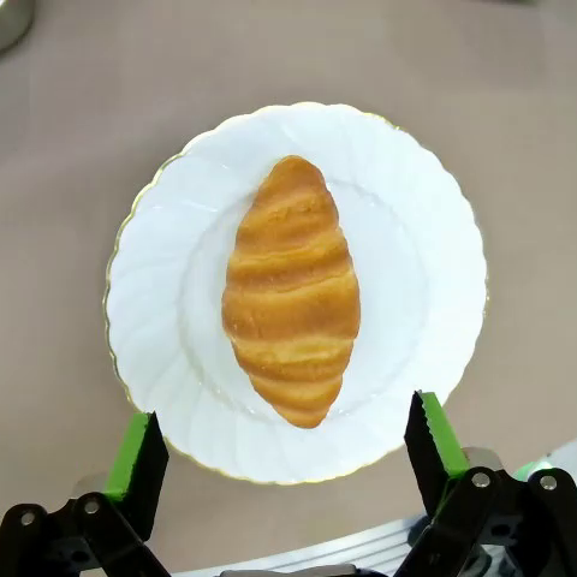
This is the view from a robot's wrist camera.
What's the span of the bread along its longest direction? 0.127 m
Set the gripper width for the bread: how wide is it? 0.065 m
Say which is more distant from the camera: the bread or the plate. the plate
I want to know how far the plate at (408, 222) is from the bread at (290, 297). 0.089 m
